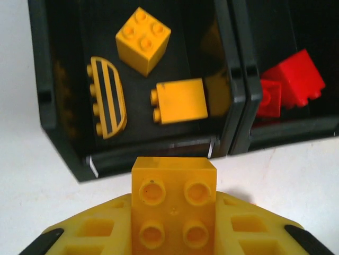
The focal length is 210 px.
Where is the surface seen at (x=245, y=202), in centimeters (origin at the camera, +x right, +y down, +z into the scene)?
(2.9, 2.9, 7.9)

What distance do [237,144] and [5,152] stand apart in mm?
198

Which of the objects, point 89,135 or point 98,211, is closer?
point 98,211

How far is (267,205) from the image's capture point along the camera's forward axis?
0.207 m

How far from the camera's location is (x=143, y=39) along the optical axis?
0.525ft

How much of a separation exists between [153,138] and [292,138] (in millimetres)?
123

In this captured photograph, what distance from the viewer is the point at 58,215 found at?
18.2cm

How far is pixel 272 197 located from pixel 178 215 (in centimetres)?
17.2

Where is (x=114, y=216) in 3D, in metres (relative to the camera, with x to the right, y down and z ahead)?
(-0.019, 0.031, 0.071)

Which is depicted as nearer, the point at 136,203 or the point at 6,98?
the point at 136,203

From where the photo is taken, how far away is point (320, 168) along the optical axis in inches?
8.58

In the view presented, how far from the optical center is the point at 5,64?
0.186m

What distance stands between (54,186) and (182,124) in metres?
0.128

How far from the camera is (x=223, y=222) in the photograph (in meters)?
0.067

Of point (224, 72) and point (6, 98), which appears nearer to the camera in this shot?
point (224, 72)

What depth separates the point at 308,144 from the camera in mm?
218

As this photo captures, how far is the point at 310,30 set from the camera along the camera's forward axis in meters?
0.204

